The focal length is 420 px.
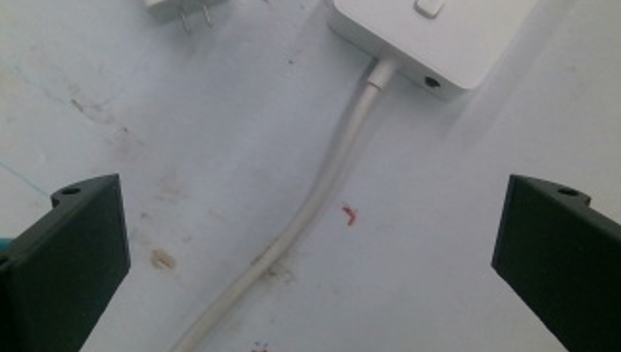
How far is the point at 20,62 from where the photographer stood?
9.35 inches

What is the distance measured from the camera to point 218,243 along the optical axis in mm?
240

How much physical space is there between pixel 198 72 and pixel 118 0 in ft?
0.212

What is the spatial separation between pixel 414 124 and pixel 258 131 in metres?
0.088

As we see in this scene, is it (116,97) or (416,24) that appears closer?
(416,24)

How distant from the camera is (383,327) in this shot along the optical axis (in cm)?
24.2

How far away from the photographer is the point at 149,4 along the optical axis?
215 mm

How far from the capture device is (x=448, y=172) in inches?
9.52

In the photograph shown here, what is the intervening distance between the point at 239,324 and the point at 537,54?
0.226 metres

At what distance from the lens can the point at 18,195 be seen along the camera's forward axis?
238 mm

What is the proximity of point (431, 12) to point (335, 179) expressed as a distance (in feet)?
0.320

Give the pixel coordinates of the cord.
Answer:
(289,237)

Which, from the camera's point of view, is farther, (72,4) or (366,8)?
(72,4)

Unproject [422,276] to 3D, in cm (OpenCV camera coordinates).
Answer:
(6.3, 5.7, 24.2)

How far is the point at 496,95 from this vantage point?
24.2 centimetres

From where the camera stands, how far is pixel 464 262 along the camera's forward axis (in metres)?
0.242

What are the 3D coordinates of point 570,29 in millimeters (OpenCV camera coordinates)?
(141, -80, 242)

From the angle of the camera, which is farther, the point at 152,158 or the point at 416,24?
the point at 152,158
